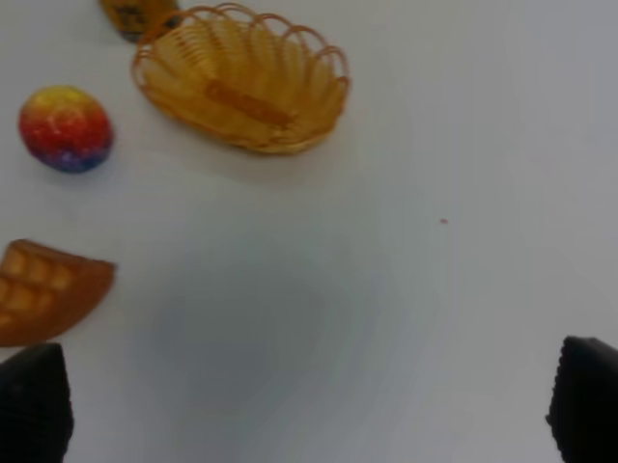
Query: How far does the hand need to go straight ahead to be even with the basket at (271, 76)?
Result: 0.387 meters
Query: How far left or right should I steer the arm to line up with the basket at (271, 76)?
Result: 0.022 meters to the left
